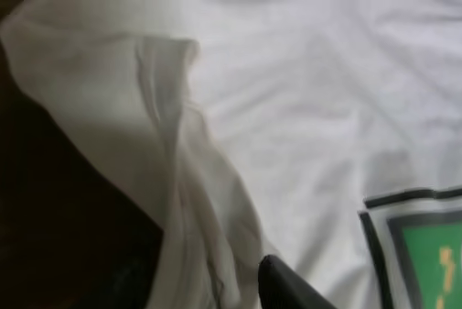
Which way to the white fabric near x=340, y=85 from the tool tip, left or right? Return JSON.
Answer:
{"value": "right"}
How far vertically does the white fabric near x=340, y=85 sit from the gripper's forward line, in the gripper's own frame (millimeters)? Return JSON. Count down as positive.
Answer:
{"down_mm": -37}
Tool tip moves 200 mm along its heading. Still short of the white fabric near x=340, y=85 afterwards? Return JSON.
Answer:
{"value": false}
